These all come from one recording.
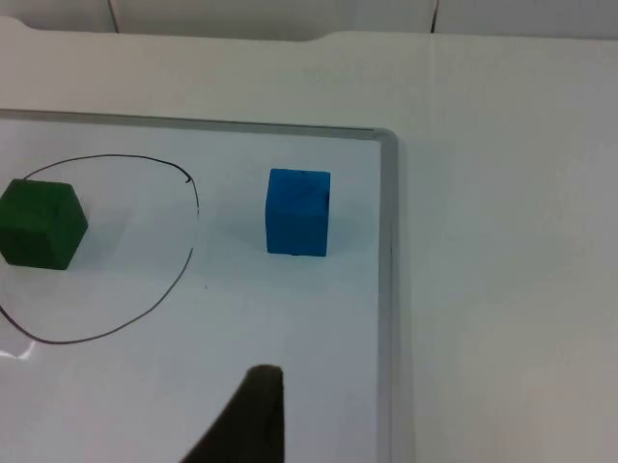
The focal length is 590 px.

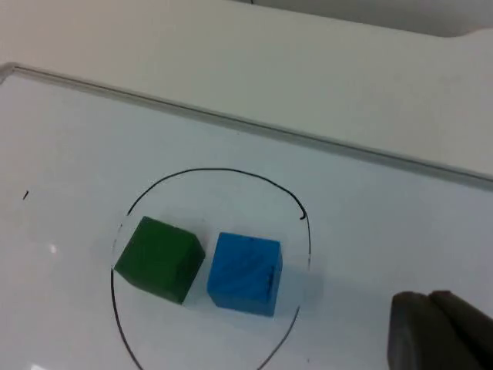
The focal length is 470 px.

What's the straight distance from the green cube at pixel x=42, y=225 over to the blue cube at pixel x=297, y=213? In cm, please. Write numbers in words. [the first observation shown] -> Nineteen centimetres
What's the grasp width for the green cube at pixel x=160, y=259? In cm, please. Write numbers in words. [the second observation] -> Six centimetres
